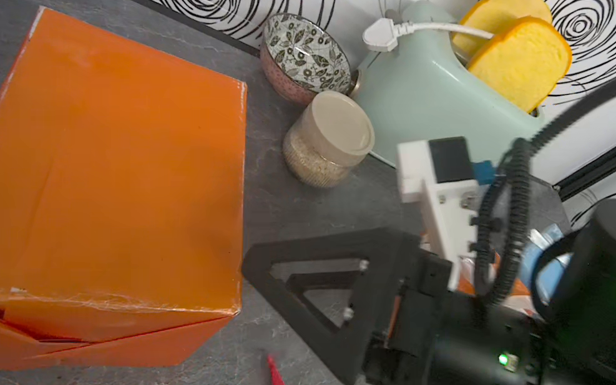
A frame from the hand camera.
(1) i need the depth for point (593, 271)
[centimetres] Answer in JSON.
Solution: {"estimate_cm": 16.5}
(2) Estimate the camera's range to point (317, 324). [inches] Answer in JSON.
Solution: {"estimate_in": 7.6}
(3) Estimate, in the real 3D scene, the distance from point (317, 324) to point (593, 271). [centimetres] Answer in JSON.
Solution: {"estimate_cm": 12.2}
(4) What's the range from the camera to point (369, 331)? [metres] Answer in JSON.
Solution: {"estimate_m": 0.180}
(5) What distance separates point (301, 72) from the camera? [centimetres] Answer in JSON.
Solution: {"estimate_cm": 54.1}
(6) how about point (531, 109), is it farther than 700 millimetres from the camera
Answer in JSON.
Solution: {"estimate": false}
